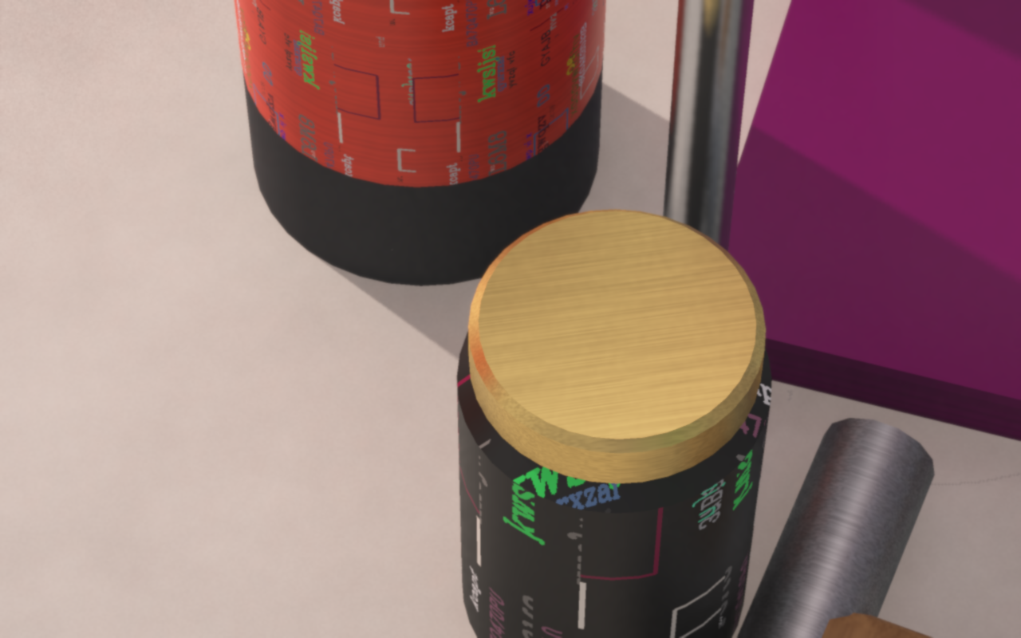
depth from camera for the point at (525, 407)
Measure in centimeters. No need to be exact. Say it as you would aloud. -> Fifty-seven centimetres
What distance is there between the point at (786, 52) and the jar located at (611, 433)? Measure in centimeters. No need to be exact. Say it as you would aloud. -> Twenty centimetres
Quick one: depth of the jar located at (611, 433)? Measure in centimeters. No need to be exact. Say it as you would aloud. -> Fifty-seven centimetres
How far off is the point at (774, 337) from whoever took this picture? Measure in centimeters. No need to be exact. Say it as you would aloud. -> Sixty-nine centimetres
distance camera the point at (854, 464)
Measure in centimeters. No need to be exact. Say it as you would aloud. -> Sixty-six centimetres
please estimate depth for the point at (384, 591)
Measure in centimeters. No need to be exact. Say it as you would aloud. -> Sixty-seven centimetres
